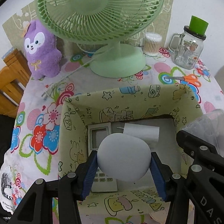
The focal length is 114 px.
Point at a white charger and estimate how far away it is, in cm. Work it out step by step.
Position in the image: (141, 132)
Edge pixels: (122, 133), (158, 137)
Size in pixels = √((158 − 122)² + (137 − 133)²) = 36 px
True size ≈ 5.5 cm
Depth = focal length × true size ÷ size in pixels = 114 × 5.5 ÷ 36 = 17.4 cm
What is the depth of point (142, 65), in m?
0.30
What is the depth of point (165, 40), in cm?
33.8
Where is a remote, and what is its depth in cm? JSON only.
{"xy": [99, 135], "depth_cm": 20.0}
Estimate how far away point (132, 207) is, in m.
0.10
